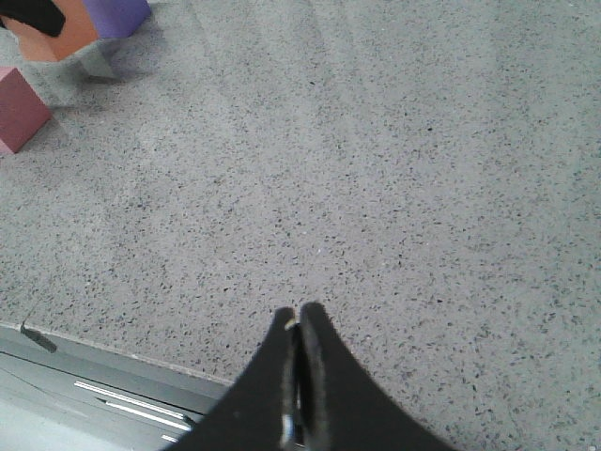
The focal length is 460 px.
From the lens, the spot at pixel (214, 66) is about 48.2 centimetres away.
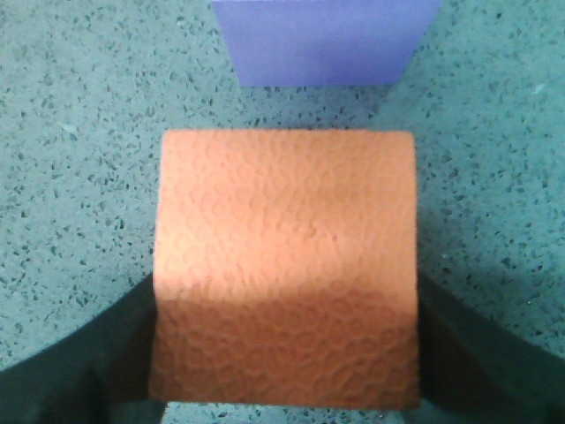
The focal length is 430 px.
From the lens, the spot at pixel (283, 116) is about 16.9 centimetres away.
